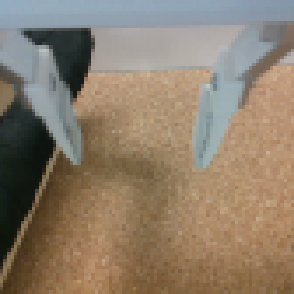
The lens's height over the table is 27.9 cm.
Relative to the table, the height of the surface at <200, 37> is 3.5 cm.
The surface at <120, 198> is 0.0 cm above the table.
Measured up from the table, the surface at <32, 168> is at 15.0 cm.
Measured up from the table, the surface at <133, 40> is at 3.5 cm.
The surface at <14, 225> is 14.5 cm above the table.
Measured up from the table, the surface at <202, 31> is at 4.1 cm.
